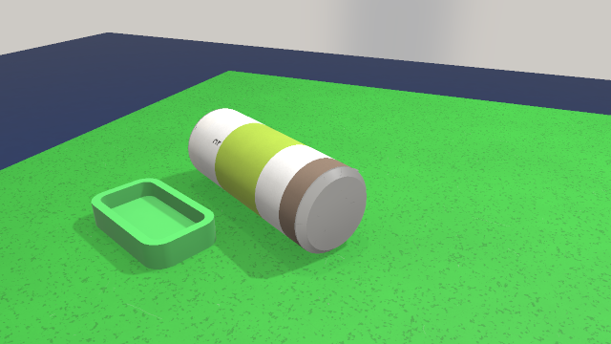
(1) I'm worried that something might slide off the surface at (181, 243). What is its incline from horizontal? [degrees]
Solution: approx. 89°
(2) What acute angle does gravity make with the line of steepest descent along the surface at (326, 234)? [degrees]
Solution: approx. 0°
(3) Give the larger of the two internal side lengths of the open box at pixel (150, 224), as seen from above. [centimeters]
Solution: approx. 7 cm
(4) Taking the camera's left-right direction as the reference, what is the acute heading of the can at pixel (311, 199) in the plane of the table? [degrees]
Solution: approx. 51°
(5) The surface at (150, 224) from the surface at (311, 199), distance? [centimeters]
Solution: approx. 11 cm
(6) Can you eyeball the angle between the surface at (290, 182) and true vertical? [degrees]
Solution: approx. 45°
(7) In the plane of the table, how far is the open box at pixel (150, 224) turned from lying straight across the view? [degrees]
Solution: approx. 43°
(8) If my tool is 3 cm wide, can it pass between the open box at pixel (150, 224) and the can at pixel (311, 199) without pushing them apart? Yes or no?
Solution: no
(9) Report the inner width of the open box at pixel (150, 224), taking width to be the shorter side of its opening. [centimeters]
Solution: approx. 4 cm
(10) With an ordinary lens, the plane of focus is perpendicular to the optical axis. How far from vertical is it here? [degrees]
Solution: approx. 26°
